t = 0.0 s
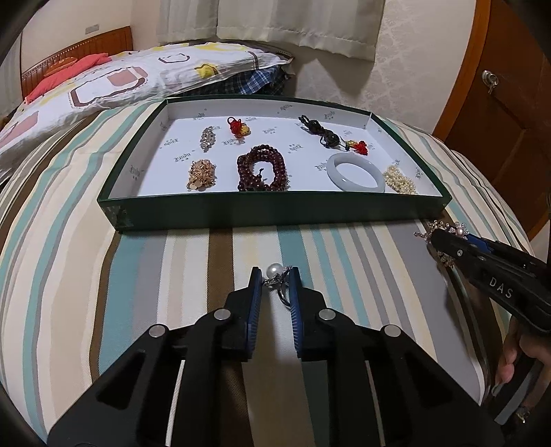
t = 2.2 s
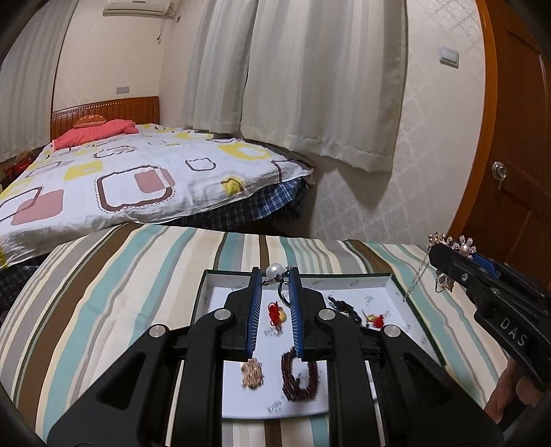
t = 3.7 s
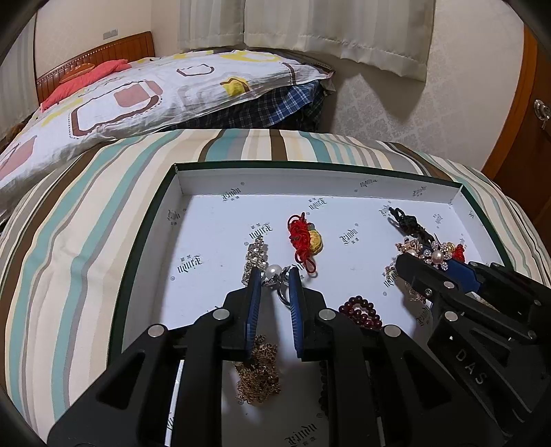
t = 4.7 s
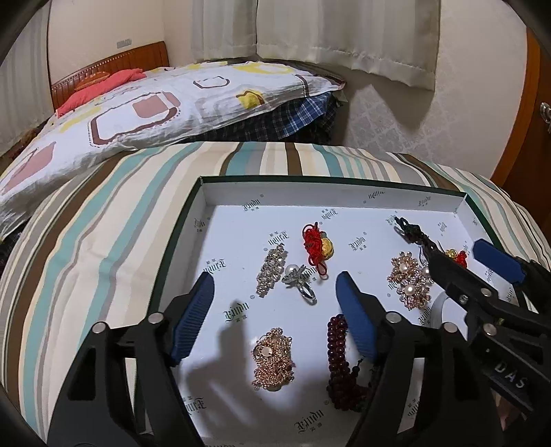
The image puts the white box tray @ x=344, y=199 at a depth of 8.2 inches.
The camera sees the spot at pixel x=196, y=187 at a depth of 7.3 inches.
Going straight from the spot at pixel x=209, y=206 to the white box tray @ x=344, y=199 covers 5.4 inches.
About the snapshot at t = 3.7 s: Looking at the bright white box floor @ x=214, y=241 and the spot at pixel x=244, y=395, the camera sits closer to the spot at pixel x=244, y=395.
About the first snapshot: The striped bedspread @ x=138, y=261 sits 4.9 inches from the camera.
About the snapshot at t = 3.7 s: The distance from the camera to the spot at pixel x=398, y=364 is 1.9 inches.
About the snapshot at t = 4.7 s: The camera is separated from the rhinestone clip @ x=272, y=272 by 6.3 inches.
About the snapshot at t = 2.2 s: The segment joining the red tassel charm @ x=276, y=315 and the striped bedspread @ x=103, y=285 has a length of 11.4 inches.
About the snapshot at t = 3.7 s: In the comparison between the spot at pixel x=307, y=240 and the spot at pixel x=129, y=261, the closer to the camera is the spot at pixel x=129, y=261.
